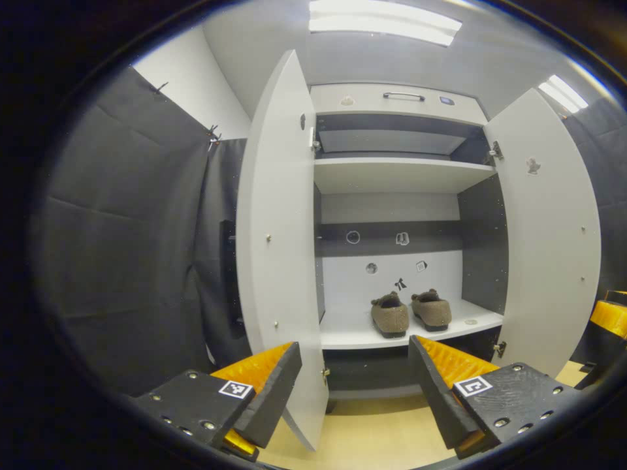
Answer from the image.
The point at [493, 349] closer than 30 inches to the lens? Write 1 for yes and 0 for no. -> 1
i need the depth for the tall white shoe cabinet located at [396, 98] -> About 16.7 inches
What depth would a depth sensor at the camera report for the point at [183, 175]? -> About 38.4 inches
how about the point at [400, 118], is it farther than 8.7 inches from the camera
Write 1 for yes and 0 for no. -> 1
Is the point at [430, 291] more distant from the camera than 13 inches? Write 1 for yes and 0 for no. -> 1
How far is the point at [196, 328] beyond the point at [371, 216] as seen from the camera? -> About 9.3 inches
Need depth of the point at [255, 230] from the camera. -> About 6.9 inches
